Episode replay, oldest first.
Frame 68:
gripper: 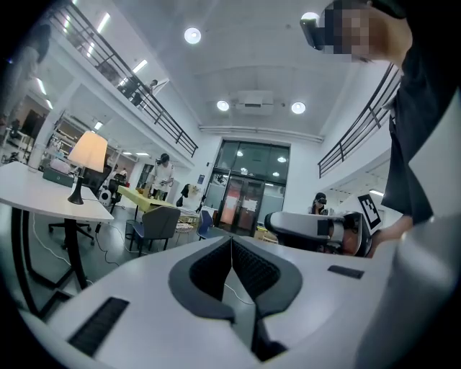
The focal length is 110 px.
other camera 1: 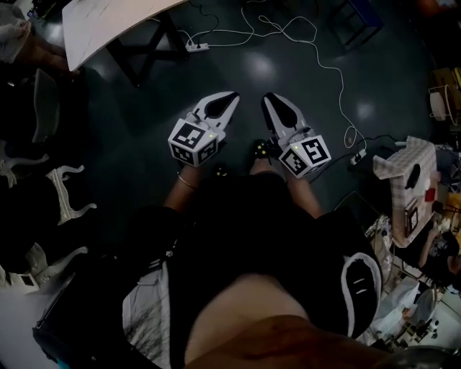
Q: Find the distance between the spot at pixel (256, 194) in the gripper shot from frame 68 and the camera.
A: About 4.59 m from the camera.
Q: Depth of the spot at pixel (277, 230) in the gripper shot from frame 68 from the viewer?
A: The depth is 0.12 m.
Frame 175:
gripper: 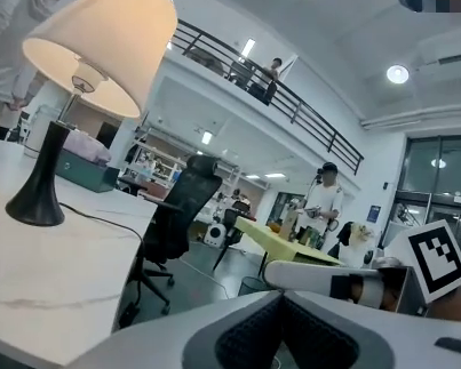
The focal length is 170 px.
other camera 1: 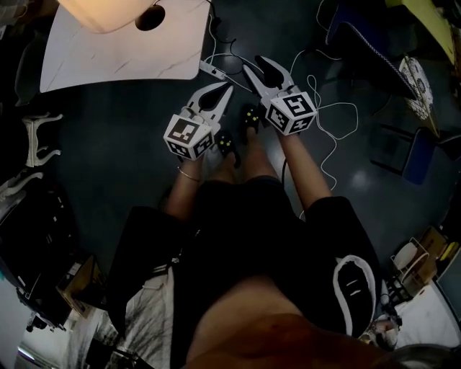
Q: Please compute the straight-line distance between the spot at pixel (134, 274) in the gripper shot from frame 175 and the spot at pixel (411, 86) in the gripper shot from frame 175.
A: Straight line: 5.98 m.
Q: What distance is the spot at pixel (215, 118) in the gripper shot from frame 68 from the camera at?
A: 5.60 m or so.
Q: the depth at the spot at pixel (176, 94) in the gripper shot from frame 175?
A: Close to 3.45 m.
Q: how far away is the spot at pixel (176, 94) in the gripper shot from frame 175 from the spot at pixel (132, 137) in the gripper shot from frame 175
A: That's roughly 1.32 m.
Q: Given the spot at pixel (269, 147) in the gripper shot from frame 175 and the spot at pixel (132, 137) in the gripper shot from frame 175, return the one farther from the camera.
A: Farther: the spot at pixel (269, 147) in the gripper shot from frame 175
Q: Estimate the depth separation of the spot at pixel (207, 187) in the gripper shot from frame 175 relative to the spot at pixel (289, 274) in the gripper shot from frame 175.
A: About 1.17 m further away.
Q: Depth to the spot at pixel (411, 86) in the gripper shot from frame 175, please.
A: Depth: 2.53 m.
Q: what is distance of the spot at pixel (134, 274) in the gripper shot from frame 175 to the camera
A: Its depth is about 1.10 m.
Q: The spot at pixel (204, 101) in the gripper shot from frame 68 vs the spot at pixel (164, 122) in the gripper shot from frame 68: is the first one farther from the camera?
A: Yes
